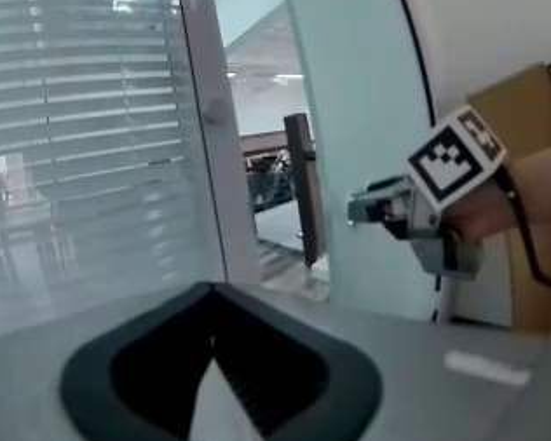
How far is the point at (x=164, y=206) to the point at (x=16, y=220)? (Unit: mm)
155 mm
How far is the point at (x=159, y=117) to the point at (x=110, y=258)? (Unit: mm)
164 mm
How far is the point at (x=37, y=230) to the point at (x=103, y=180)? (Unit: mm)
84 mm
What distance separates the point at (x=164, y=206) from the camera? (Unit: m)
0.272 m
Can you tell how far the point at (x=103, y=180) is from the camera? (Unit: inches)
8.7 in
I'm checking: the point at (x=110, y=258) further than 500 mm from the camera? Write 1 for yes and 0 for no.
0
